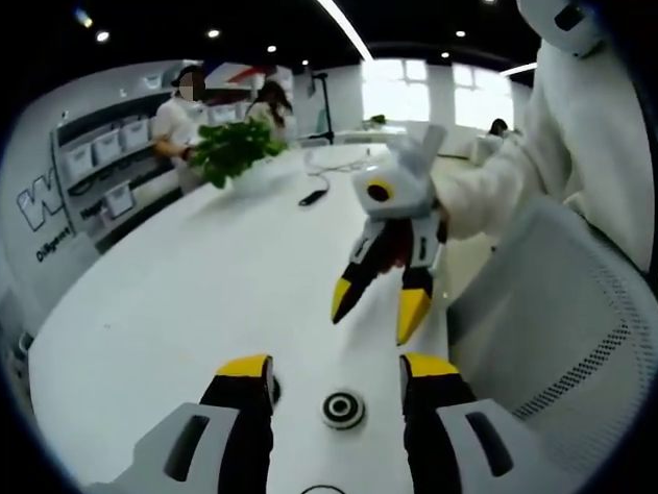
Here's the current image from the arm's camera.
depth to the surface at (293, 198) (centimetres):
67.6
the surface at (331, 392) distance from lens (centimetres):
17.4
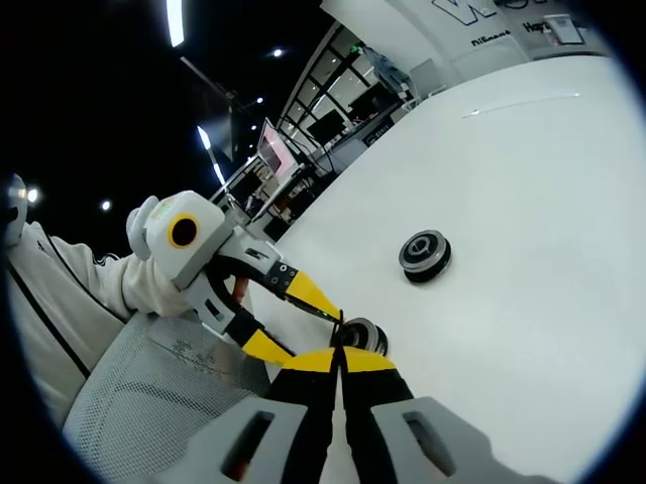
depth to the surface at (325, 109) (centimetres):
394.6
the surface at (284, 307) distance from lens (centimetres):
30.2
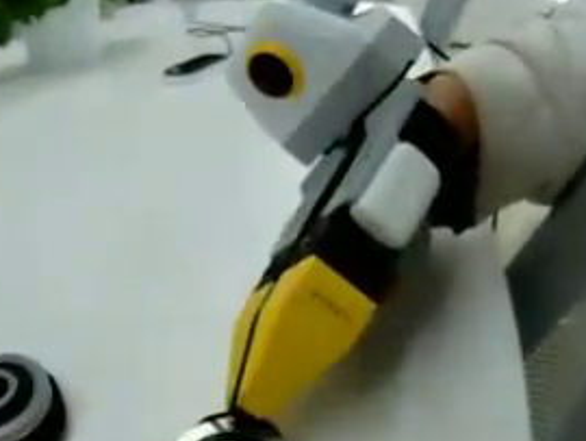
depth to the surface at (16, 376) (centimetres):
13.8
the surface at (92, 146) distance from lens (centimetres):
36.9
